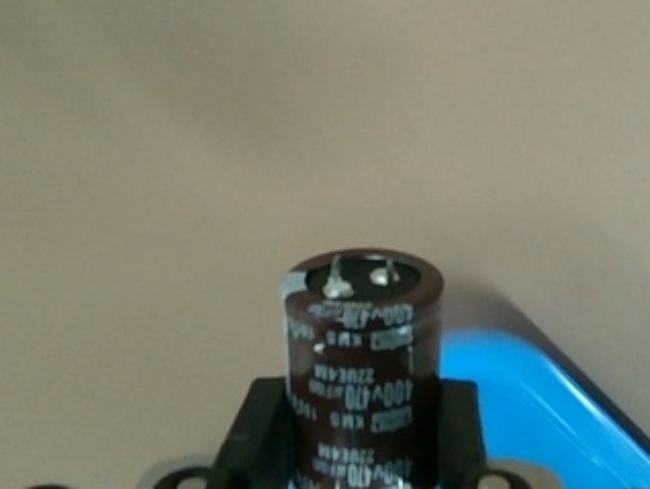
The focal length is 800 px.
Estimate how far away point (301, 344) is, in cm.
13.8
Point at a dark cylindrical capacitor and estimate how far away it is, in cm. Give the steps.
Pixel: (358, 371)
Endpoints: (287, 389), (436, 389)
Apparent span = 436 - 287 = 149 px
True span: about 2.7 cm
Depth = focal length * true span / apparent span = 800 * 2.7 / 149 = 14.5 cm
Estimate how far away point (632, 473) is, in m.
0.282
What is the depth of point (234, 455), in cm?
13.0
